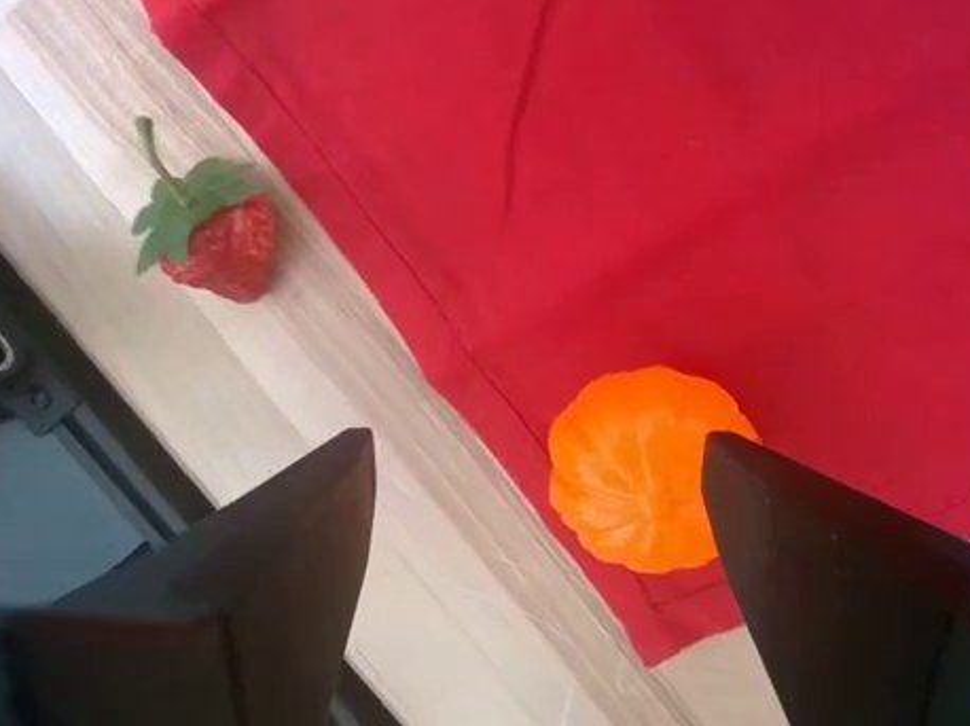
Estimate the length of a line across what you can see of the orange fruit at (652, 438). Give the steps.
True size ~ 4.9 cm
Edge pixels: (607, 561), (678, 371)
Apparent size = sqrt((678 - 607)**2 + (561 - 371)**2) = 203 px
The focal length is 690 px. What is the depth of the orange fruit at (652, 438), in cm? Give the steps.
Depth = focal length * true size / apparent size = 690 * 4.9 / 203 = 16.7 cm
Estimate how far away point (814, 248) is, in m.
0.166
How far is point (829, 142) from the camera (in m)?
0.159
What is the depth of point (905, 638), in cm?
6.1
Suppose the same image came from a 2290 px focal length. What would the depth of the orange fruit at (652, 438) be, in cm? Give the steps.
Depth = focal length * true size / apparent size = 2290 * 4.9 / 203 = 55.3 cm
